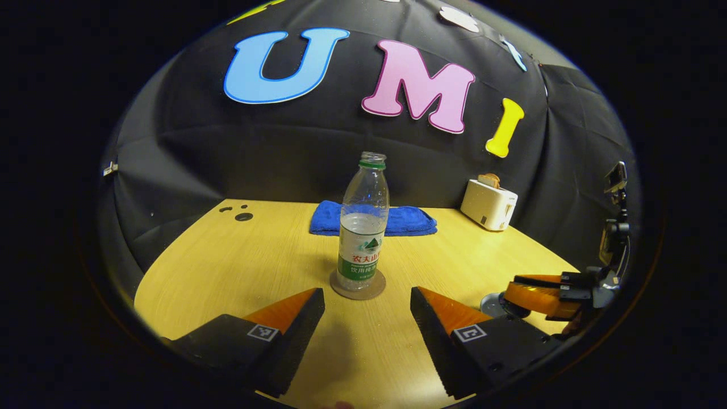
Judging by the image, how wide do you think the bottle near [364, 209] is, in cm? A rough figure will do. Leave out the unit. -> 6
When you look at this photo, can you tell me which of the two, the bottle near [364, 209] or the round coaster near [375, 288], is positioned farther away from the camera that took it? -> round coaster
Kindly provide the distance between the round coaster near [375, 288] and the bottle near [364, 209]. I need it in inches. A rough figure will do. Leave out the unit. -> 7
